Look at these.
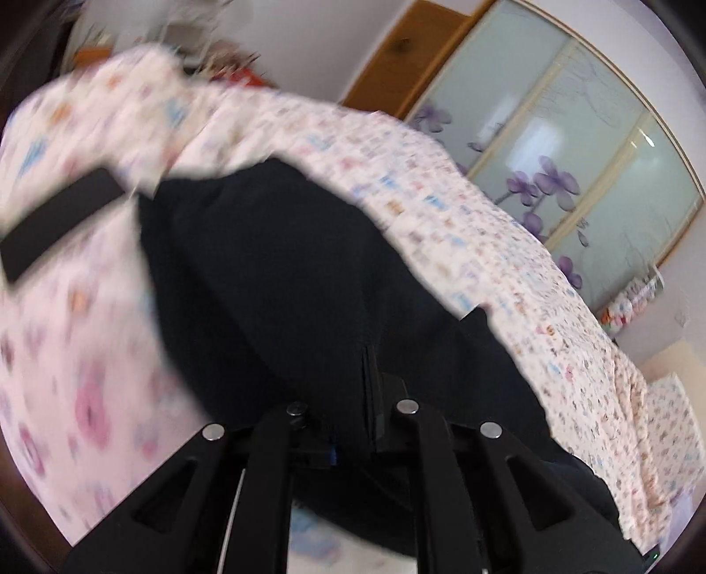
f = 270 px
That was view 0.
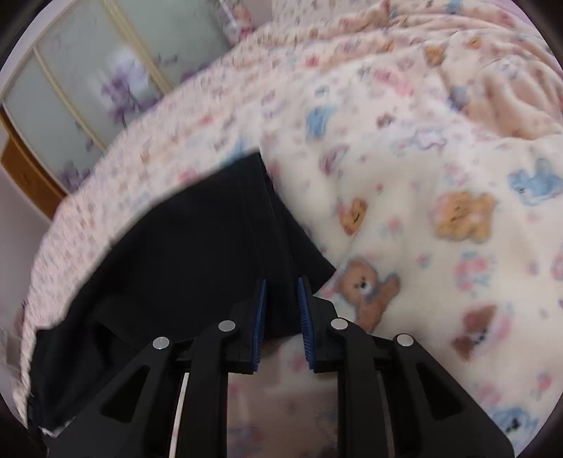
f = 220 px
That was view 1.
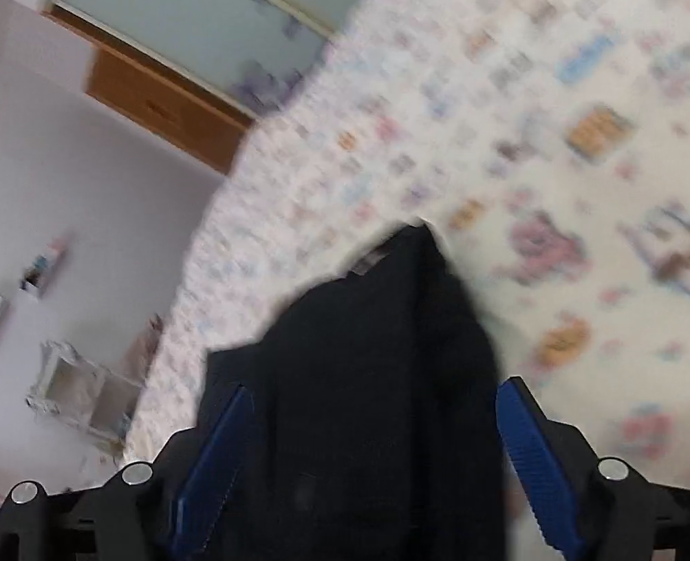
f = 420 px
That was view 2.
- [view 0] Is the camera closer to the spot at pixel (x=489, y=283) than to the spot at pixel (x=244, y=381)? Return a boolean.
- false
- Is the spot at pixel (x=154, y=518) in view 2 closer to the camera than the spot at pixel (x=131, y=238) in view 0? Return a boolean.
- true
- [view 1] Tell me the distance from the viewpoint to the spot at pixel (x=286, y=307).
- ~11.4 cm
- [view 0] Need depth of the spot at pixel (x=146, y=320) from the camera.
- ~11.9 cm
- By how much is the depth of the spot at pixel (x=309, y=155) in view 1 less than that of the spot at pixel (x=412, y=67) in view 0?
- 173.6 cm
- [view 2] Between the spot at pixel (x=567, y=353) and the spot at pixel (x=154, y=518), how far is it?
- ~14.3 cm
